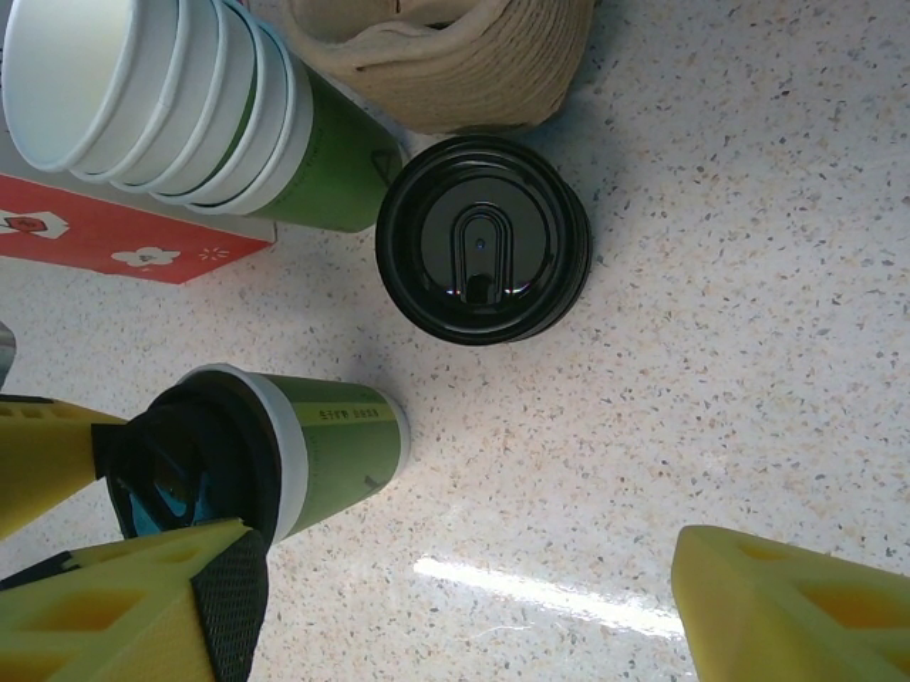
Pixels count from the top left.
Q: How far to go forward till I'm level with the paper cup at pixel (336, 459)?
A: Counting only the direction the gripper points, the paper cup at pixel (336, 459) is ahead of the jaw tips by 13.5 cm.
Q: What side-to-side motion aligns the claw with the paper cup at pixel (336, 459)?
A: To line the gripper up with the paper cup at pixel (336, 459), it needs to move 5.7 cm to the left.
